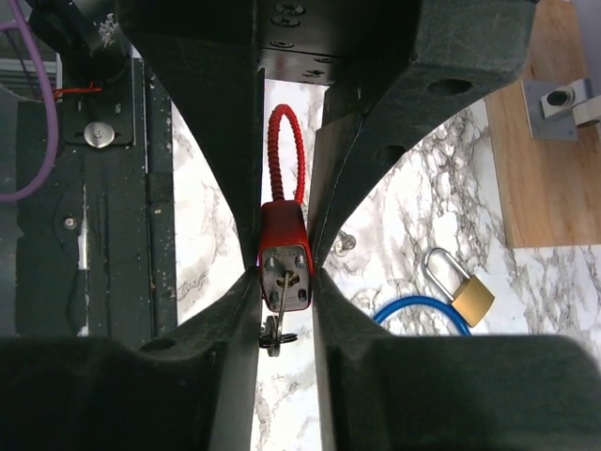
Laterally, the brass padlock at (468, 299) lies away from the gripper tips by 0.227 meters to the right.
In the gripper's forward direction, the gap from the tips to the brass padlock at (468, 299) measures 0.159 meters.
